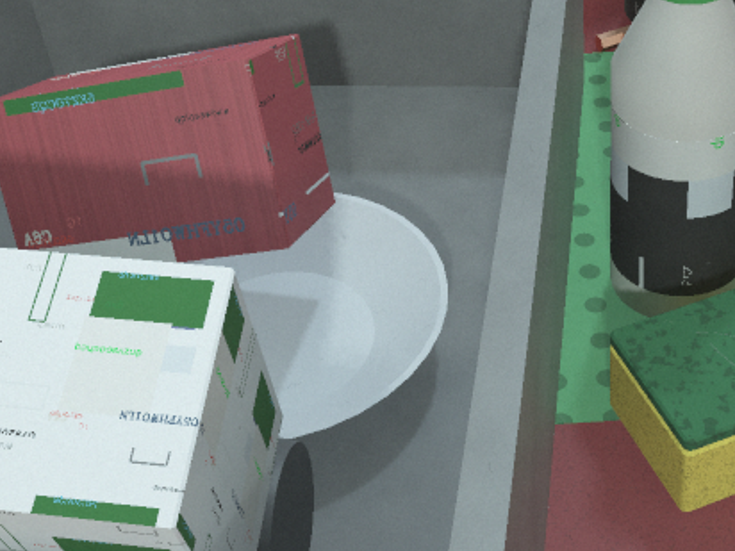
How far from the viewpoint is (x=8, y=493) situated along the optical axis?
0.991 feet

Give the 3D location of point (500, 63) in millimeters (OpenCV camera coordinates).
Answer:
(68, -108, 643)

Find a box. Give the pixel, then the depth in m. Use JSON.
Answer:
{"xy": [165, 156], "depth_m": 0.484}

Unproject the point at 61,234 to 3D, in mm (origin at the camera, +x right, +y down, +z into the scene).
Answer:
(-120, -16, 507)

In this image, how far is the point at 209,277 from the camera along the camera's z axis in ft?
1.071

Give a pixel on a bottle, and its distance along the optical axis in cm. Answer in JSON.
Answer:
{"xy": [682, 131], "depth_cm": 45.6}

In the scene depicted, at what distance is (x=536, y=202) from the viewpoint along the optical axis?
40.1 centimetres

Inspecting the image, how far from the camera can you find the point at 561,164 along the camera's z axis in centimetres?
48.4

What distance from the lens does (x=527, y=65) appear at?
0.458 metres

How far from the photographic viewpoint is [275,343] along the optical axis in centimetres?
53.0

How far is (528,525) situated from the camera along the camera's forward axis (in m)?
0.380

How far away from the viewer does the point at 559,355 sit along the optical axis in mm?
505
